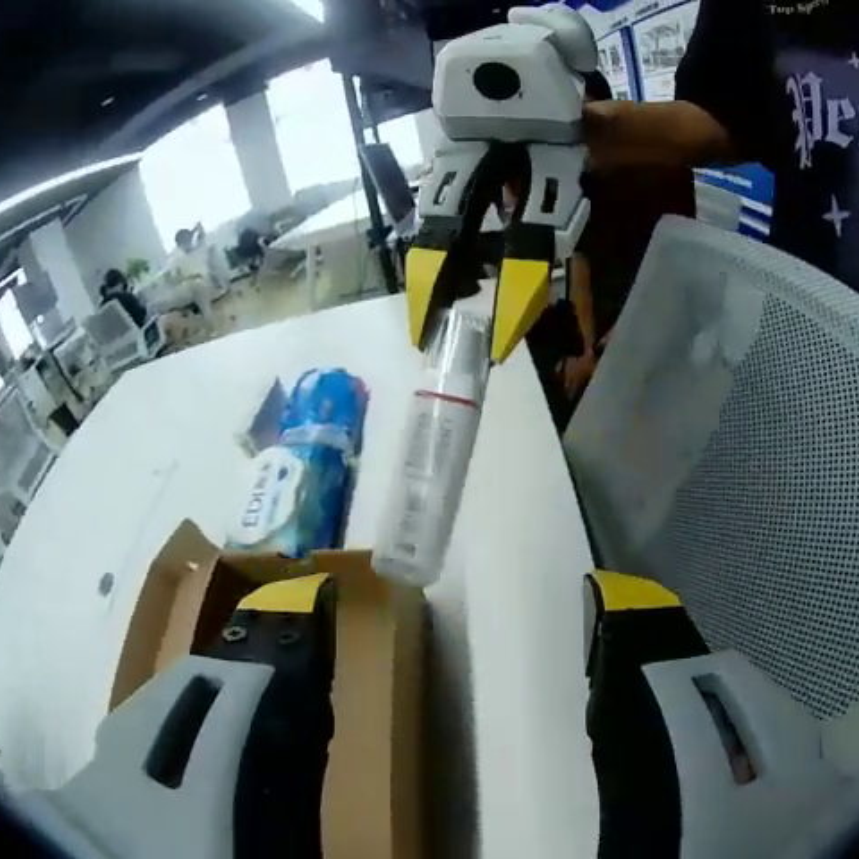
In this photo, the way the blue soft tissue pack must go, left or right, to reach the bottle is right.
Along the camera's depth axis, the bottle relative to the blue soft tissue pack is closer.
